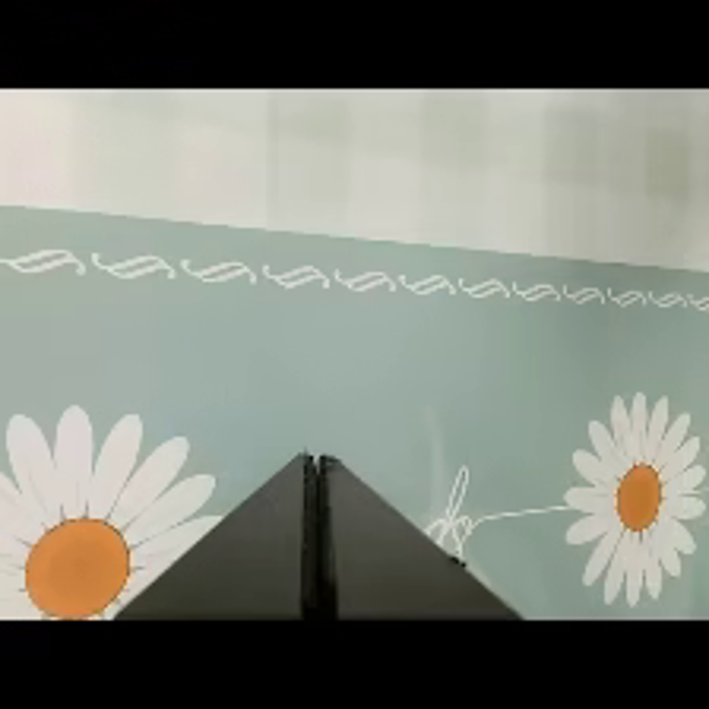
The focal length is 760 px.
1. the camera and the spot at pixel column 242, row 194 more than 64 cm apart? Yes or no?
No
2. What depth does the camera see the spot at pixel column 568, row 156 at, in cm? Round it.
Approximately 40 cm
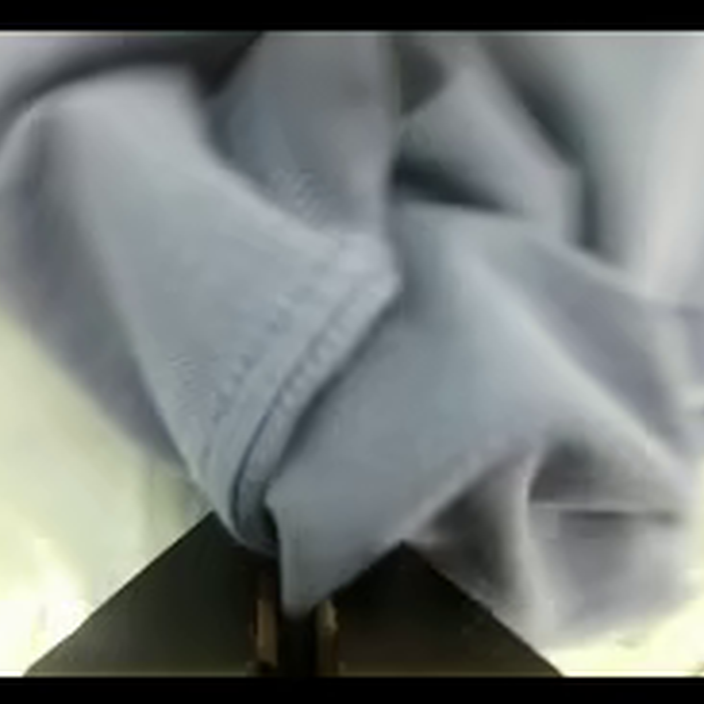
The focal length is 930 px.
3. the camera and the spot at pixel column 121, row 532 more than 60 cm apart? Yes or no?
No
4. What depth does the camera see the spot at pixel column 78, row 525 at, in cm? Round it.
Approximately 22 cm
